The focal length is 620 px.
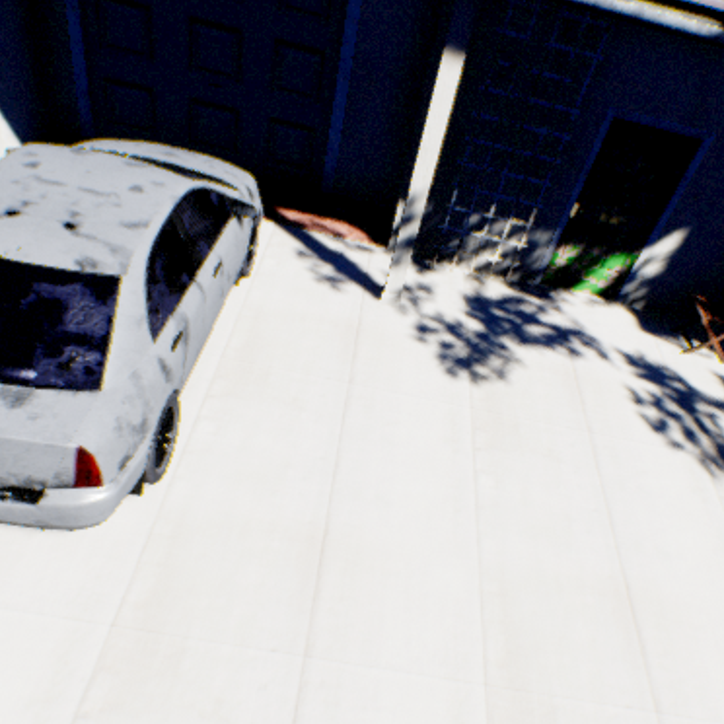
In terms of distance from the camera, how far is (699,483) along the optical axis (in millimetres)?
5981

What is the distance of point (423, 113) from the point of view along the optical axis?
7292mm

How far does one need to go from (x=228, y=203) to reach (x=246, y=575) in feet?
11.3

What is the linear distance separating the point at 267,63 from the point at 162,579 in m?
6.70

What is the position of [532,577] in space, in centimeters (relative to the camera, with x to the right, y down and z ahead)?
(136, 173, 476)

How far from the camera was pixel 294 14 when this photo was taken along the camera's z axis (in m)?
8.04

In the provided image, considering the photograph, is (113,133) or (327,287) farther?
(113,133)

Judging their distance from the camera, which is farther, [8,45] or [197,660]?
[8,45]

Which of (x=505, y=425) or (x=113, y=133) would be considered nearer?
(x=505, y=425)

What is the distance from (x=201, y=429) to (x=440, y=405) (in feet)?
7.58

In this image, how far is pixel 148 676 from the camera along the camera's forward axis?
3690 mm

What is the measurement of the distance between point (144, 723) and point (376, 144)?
7461 millimetres

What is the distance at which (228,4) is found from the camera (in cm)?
806

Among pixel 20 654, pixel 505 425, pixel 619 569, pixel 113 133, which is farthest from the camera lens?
pixel 113 133

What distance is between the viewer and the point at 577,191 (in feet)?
25.0

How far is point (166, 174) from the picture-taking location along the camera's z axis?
17.6 feet

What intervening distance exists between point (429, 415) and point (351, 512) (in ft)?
4.86

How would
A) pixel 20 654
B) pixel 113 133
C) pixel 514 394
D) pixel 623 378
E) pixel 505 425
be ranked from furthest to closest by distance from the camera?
pixel 113 133, pixel 623 378, pixel 514 394, pixel 505 425, pixel 20 654

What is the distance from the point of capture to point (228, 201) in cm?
606

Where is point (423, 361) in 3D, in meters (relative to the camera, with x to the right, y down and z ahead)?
(0.66, 0.02, 6.67)

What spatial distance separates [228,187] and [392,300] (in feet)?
6.99

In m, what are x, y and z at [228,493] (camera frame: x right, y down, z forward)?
(-1.05, 1.06, 4.87)

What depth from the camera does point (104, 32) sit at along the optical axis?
8.38 metres
